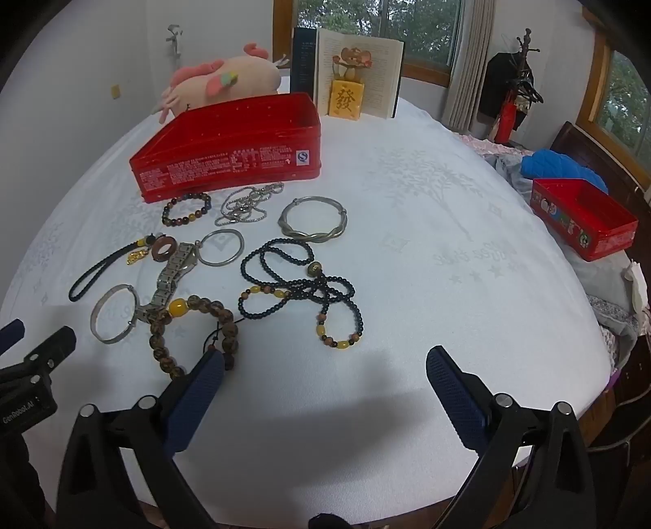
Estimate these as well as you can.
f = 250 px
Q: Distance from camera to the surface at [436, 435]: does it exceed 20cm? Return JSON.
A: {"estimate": false}
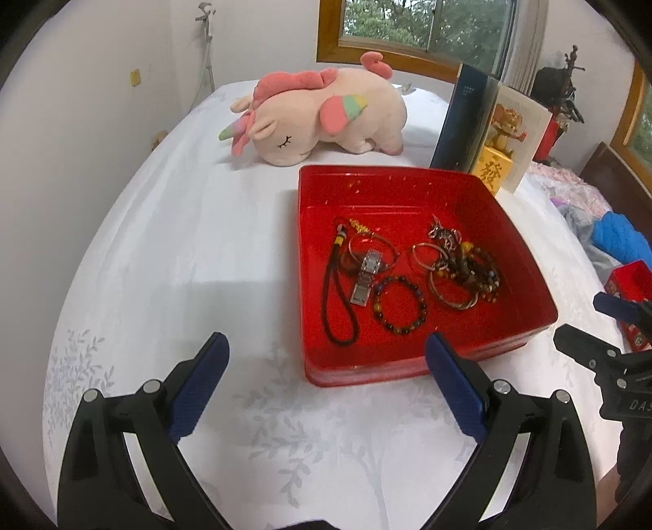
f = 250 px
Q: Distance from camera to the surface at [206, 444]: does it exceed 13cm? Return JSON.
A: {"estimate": true}
